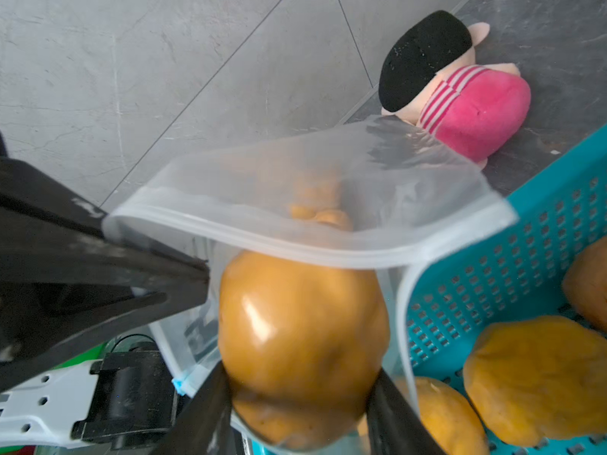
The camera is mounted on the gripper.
Give the 3D distance separating pixel (58, 310) and pixel (325, 350).
Answer:
About 97 mm
Compute the depth of pixel (325, 350) in camera coordinates.
Answer:
About 71 mm
i need the depth for pixel (505, 127)
Answer:
About 243 mm
Between pixel (177, 301) and pixel (101, 131), how much farther out is the latter?
Answer:
About 288 mm
Need depth of pixel (137, 393) from the camera.
Answer:
About 251 mm
How long would a straight line from pixel (137, 393) to pixel (101, 131) be?
Answer:
About 358 mm
What's the distance from my viewpoint to pixel (58, 310)?
Answer:
About 92 mm
